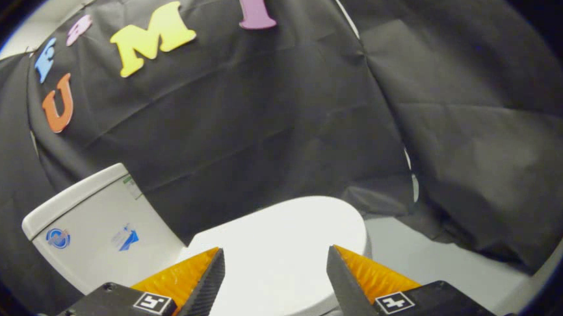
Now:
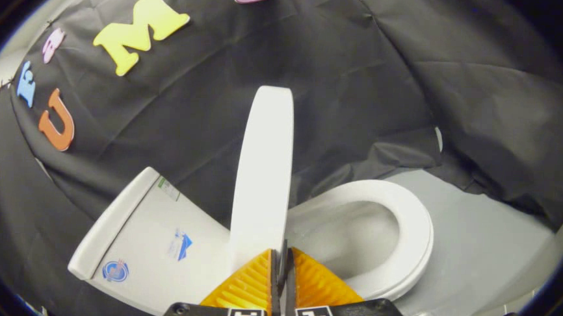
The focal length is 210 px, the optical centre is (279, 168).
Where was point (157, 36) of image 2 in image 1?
[163, 46]
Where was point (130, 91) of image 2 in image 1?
[128, 94]
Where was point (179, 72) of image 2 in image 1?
[174, 86]
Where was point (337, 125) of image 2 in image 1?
[311, 162]
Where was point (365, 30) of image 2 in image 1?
[355, 69]
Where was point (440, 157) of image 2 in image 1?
[413, 206]
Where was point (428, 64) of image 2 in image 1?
[410, 107]
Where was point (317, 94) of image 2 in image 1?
[298, 130]
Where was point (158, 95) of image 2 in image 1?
[152, 103]
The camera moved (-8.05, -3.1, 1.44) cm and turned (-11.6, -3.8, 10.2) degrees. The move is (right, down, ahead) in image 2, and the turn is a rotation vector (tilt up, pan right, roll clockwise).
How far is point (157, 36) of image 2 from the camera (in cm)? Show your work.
Match in image 1: (163, 46)
Lens distortion: too large to triangulate
Estimated depth ≈ 57.0 cm
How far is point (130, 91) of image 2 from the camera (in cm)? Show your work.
Match in image 1: (128, 94)
Lens distortion: too large to triangulate
Estimated depth ≈ 68.3 cm
